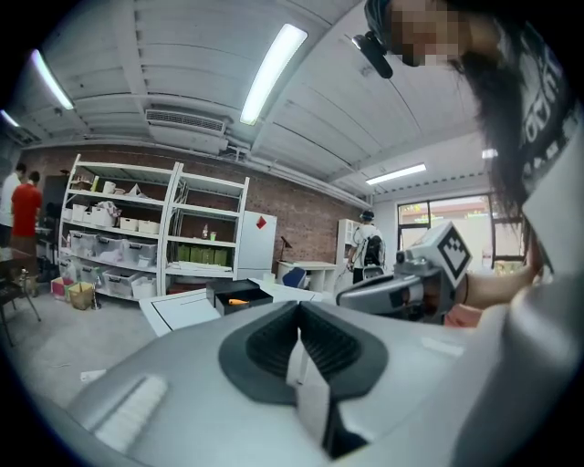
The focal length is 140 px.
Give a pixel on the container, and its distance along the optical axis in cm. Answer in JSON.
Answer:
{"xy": [239, 295], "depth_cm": 61.5}

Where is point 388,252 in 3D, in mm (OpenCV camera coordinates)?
(2837, 589, 3713)

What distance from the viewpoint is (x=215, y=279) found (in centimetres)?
208.0

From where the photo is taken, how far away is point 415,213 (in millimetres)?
3245

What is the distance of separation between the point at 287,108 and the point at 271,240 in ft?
6.43

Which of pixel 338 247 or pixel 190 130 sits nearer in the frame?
pixel 190 130

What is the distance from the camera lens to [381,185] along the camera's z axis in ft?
11.09

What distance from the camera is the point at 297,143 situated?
2.25 meters

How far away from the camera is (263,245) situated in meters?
2.06

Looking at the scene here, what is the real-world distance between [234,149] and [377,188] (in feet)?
12.39

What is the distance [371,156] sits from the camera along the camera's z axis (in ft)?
7.44

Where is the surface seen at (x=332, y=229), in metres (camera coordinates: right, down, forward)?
(1.025, -0.097, 3.682)

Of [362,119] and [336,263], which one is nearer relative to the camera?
[362,119]

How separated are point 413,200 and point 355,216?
1.86 m

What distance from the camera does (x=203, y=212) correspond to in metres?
1.81

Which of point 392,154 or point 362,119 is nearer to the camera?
point 362,119

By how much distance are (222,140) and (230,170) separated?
0.66 metres

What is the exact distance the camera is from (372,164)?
2.27m
